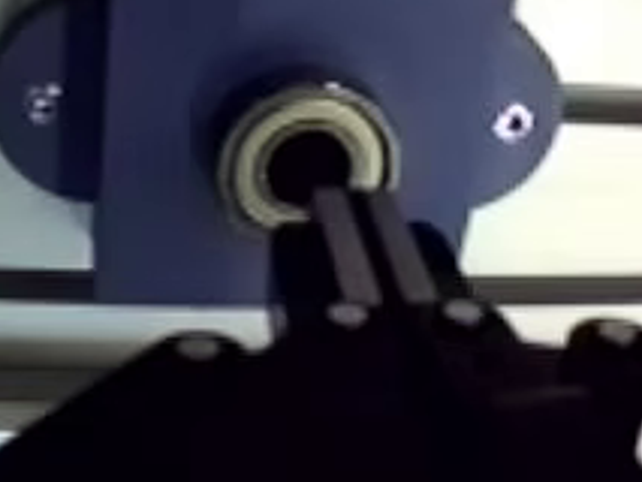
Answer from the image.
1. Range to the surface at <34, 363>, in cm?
26.5 cm
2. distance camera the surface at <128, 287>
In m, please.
0.227 m
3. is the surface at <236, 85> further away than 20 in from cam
no
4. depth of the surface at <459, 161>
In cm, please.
22.6 cm
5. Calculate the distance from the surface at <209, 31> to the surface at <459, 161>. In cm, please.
5.7 cm
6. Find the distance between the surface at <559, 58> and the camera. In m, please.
0.246 m
